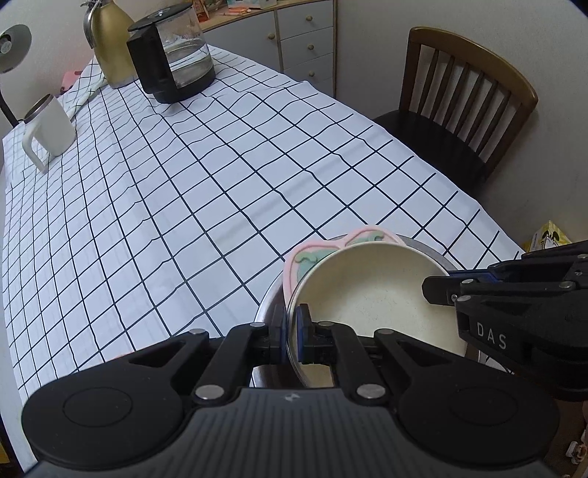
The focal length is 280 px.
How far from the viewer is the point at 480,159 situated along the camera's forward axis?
73.9 centimetres

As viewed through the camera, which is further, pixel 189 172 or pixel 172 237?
pixel 189 172

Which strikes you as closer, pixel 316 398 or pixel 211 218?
pixel 316 398

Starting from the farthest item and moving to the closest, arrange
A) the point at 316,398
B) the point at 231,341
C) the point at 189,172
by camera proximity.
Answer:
the point at 189,172
the point at 231,341
the point at 316,398

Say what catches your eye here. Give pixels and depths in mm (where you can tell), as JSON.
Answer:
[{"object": "checked tablecloth", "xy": [191, 191], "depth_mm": 333}, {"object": "gold thermos", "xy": [110, 40]}, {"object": "glass coffee carafe", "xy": [180, 62]}, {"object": "cream bowl", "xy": [371, 287], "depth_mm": 185}, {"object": "wide metal bowl", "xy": [266, 305]}, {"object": "white mug", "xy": [50, 127]}]

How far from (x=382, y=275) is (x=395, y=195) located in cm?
15.9

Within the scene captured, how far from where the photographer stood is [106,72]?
49.1cm

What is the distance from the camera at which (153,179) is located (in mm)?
351

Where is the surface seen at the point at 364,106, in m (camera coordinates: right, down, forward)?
(0.344, -0.642, 1.136)

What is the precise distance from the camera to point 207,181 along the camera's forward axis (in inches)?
13.36

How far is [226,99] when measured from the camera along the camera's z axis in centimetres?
41.8

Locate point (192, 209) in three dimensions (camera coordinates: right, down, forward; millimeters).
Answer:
(-120, -44, 320)

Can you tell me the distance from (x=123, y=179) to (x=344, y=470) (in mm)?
442

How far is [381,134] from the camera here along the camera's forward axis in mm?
353

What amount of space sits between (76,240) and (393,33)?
3.629 feet

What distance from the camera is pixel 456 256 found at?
26.4cm

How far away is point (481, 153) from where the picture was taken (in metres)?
0.744

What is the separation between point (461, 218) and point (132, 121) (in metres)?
0.571
